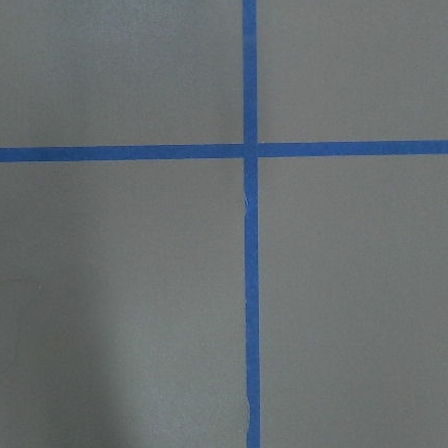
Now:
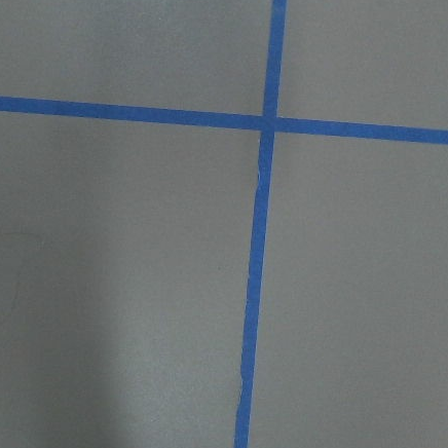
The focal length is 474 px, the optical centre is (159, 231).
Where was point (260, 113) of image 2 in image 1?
[241, 141]
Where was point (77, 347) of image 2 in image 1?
[83, 387]
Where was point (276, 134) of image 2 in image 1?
[259, 159]
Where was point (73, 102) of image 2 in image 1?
[57, 147]
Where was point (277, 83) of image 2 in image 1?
[256, 110]
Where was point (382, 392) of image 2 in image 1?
[388, 402]
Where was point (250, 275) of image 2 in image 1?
[247, 300]
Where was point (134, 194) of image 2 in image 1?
[125, 232]
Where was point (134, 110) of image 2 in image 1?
[117, 149]
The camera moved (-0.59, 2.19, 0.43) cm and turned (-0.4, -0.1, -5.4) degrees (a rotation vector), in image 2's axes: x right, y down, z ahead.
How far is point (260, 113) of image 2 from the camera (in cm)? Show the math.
In image 1: (241, 141)
Lens distortion: small
Without the rotation = (241, 141) rotated by (0.4, 0.1, 5.4) degrees = (250, 146)
Parallax in y = 146 − 113 = 33 px
Pixels from centre = 146 − 231 = -85 px
Depth = (focal length × move down − pixels from centre × move ahead) / parallax = (474 × 2.19 − (-85) × 0.43) / 33 = (1038.06 − (-36.55)) / 33 = 1074.61 / 33 = 32.6 cm
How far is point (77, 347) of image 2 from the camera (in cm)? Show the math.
In image 1: (83, 387)
Lens distortion: small
Without the rotation = (83, 387) rotated by (0.4, 0.1, 5.4) degrees = (70, 376)
Parallax in y = 376 − 347 = 29 px
Pixels from centre = 376 − 231 = 145 px
Depth = (focal length × move down − pixels from centre × move ahead) / parallax = (474 × 2.19 − 145 × 0.43) / 29 = (1038.06 − 62.35) / 29 = 975.71 / 29 = 33.6 cm
